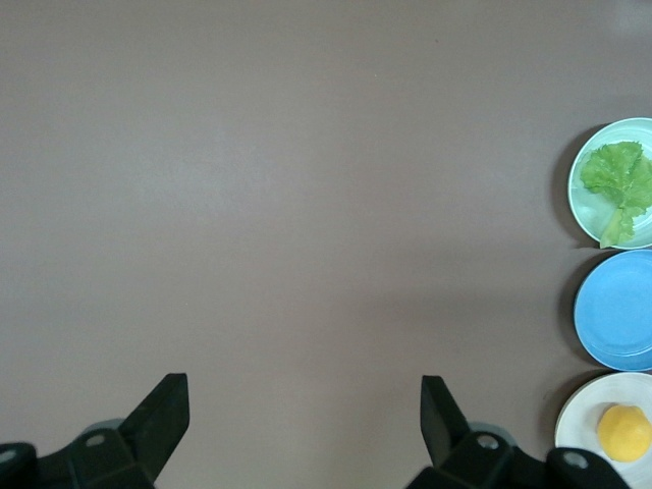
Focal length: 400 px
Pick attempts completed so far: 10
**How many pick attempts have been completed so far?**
10 pick attempts

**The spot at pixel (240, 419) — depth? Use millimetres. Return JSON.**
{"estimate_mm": 668}

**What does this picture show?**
Three plates, one with a lettuce leaf, one empty and blue, and one with a yellow lemon, sit along the right side of a plain grey-brown surface, with black gripper fingers at the bottom.

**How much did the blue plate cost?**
Can't tell from the photo.

